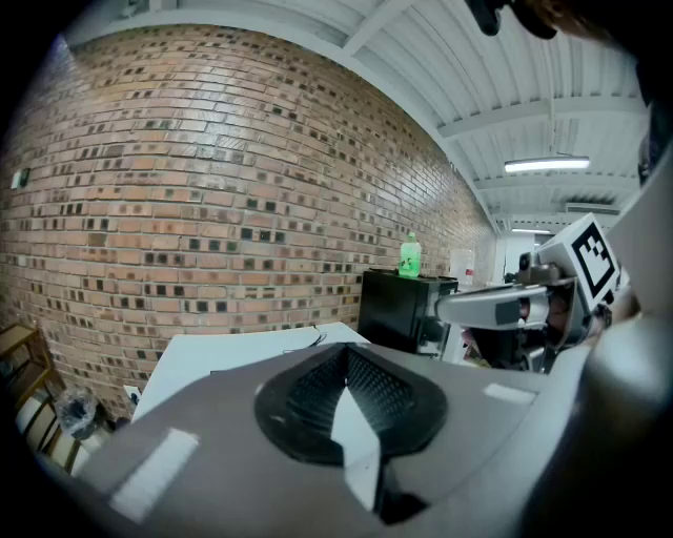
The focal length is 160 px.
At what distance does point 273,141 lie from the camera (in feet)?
1.810

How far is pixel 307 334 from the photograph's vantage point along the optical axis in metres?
0.671

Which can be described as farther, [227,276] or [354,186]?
[354,186]

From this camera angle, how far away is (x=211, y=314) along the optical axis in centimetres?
51.2

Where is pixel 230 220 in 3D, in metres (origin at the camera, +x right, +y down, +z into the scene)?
(-0.416, -0.179, 0.519)

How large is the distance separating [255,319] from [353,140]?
1.062 meters

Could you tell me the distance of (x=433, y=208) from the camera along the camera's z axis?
1298 mm

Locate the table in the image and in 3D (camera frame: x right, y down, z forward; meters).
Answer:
(210, 352), at (-0.445, 0.295, 0.416)

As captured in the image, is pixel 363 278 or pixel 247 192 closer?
pixel 247 192

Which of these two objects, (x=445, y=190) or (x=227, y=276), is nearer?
(x=227, y=276)

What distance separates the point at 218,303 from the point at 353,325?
2.333 feet

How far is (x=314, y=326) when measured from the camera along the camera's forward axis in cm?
75.7

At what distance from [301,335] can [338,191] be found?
0.710 metres

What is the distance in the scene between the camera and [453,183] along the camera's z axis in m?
1.570

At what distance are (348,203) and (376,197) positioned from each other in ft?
0.735

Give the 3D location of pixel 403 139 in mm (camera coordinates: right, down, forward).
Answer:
(493, -1005, 994)

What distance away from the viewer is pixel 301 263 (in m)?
0.699

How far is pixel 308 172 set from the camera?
2.163 feet
